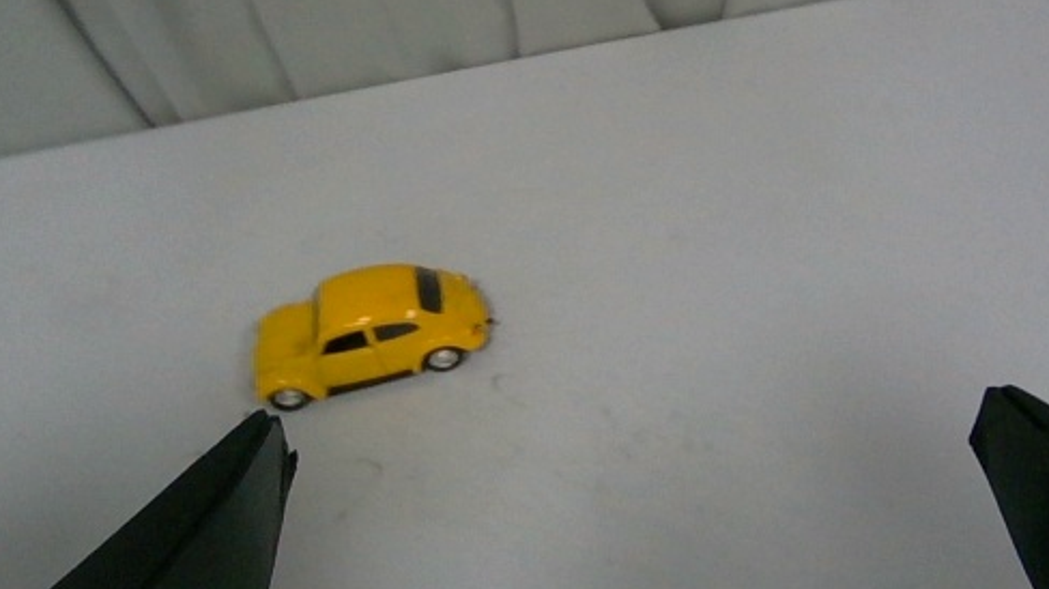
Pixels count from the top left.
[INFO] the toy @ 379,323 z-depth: 35.3 cm
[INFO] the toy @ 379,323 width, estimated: 4.8 cm
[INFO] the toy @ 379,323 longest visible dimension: 10.3 cm
